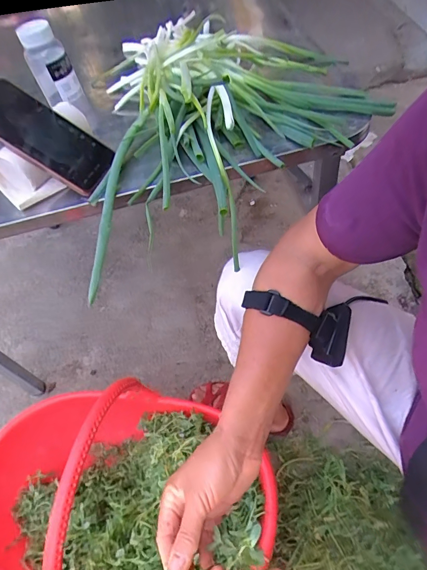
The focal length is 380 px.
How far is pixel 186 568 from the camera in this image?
317mm

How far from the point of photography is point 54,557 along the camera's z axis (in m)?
0.476

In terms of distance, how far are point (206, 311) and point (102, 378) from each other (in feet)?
1.053

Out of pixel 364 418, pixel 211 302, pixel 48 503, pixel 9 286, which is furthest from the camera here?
pixel 9 286

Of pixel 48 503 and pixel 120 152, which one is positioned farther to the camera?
pixel 48 503

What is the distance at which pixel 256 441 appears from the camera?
372 mm

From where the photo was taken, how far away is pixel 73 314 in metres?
1.085

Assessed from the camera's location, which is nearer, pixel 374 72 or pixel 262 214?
pixel 262 214

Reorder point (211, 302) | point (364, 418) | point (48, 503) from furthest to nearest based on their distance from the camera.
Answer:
point (211, 302)
point (48, 503)
point (364, 418)

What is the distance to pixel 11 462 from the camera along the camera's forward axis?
71.1 cm

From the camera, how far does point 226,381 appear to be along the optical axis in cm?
88.3

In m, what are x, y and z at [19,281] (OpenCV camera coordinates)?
(-0.609, -0.012, 1.176)

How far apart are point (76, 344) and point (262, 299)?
76.7cm

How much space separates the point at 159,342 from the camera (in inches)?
39.28

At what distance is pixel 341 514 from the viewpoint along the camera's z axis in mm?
670

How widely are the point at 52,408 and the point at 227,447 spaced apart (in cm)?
51.2

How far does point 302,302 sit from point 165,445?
0.414m

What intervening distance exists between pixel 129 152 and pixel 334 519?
2.265 feet

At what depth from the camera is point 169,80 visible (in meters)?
0.530

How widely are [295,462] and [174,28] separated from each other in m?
0.831

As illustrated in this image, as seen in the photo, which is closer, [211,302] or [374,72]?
[211,302]

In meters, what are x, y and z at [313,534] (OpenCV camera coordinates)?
(0.174, 0.433, 0.653)

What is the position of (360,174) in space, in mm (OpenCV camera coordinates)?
(134, -101, 344)
